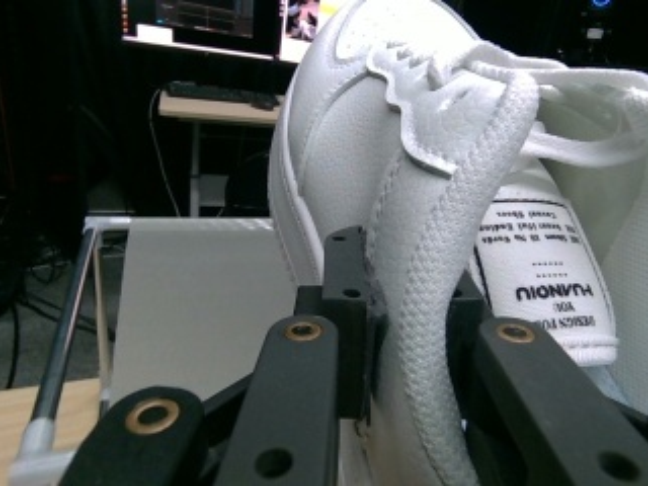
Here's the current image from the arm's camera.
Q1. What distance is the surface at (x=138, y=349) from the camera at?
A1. 24.9 centimeters

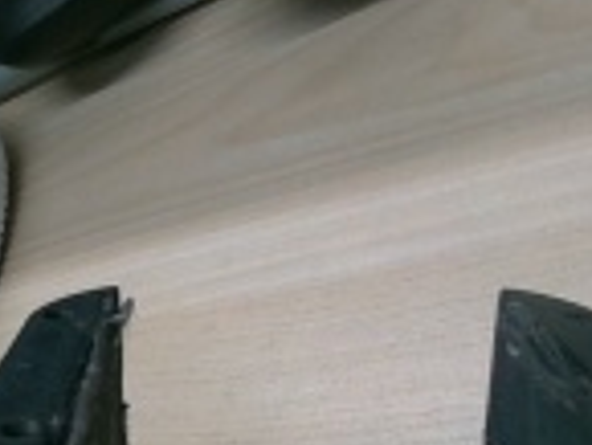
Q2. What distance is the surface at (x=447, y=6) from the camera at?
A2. 20.9 centimeters

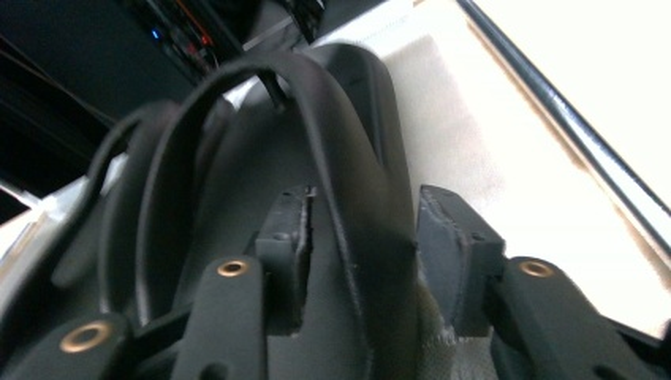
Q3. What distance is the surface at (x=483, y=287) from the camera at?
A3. 7.1 centimeters

